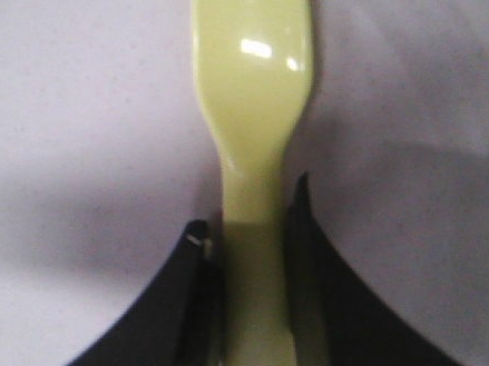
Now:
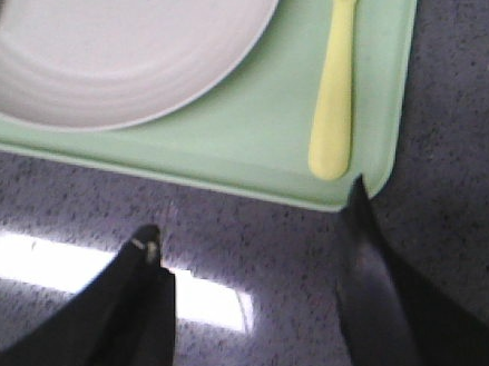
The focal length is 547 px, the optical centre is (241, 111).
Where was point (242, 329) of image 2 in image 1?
out of view
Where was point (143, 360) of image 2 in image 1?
on the gripper
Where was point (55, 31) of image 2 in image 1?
out of view
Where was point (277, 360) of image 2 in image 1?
out of view
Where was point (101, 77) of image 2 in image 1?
out of view
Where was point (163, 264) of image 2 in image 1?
on the gripper
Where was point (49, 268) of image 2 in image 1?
out of view
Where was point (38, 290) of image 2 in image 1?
out of view
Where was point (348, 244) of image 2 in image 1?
on the gripper
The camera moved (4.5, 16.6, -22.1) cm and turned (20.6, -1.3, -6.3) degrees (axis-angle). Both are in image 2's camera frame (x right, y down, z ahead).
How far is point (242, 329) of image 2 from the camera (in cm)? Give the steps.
Match in image 1: out of view, so can't triangulate
Depth ≈ 29.2 cm
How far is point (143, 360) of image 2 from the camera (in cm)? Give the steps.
Match in image 1: it moves with the camera, so can't triangulate
Depth ≈ 9.0 cm
